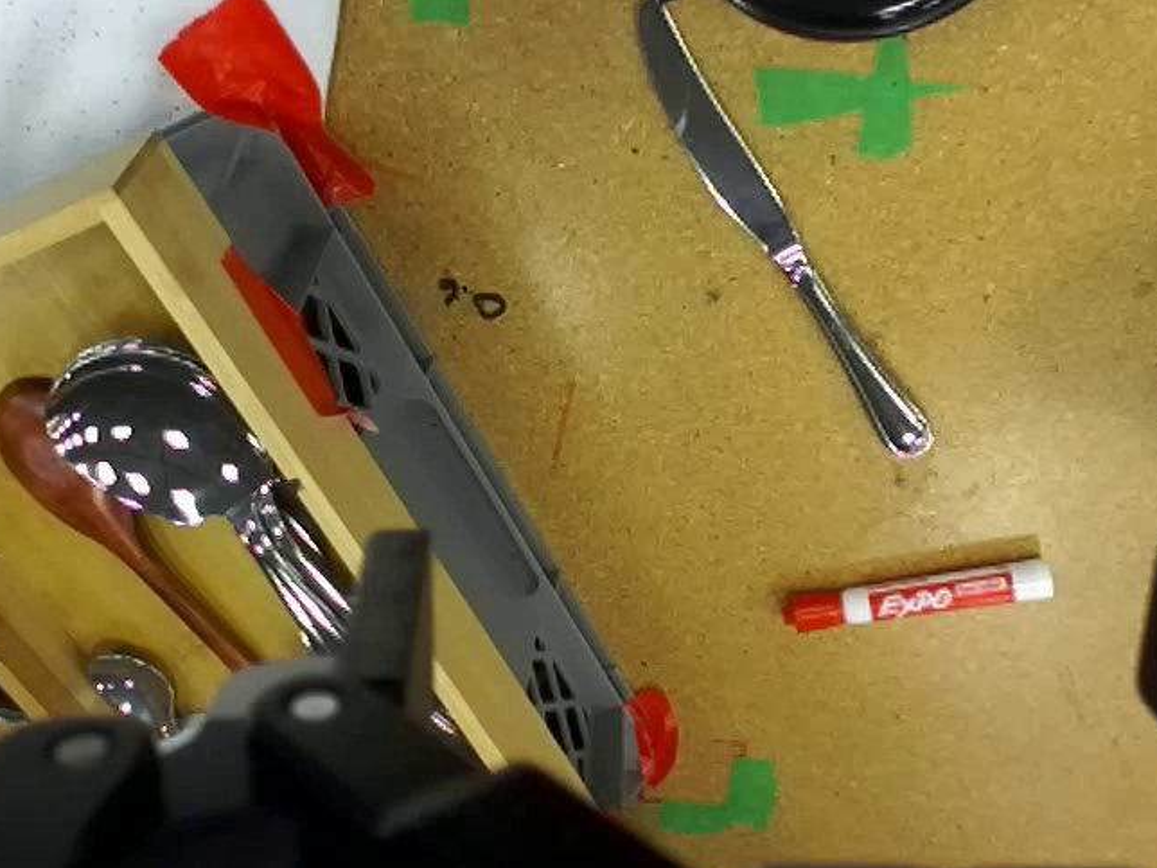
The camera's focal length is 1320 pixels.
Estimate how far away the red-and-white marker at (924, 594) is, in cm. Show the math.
True span ~ 12.6 cm
Edge pixels: (784, 615), (1051, 577)
Span in the image = sqrt((1051 - 784)**2 + (615 - 577)**2) = 270 px
Distance from the camera = focal length * true span / span in the image = 1320 * 12.6 / 270 = 61.6 cm
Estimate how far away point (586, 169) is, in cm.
53.6
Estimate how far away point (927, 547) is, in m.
0.634
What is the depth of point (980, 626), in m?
0.661
